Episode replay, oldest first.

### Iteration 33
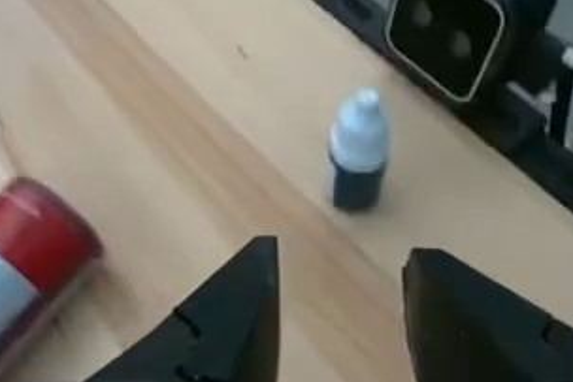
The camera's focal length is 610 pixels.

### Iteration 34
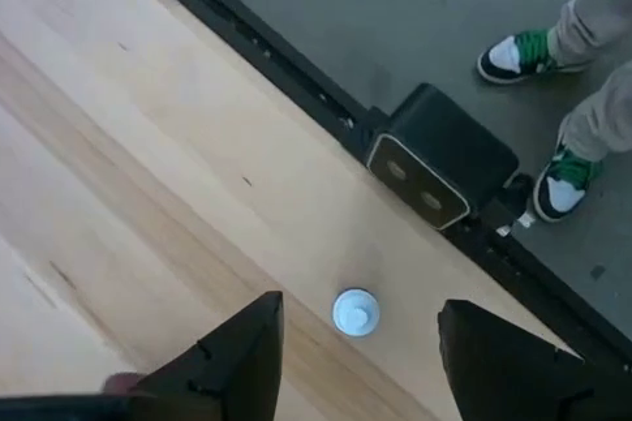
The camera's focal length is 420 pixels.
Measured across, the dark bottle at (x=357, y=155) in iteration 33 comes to 1.8 cm.
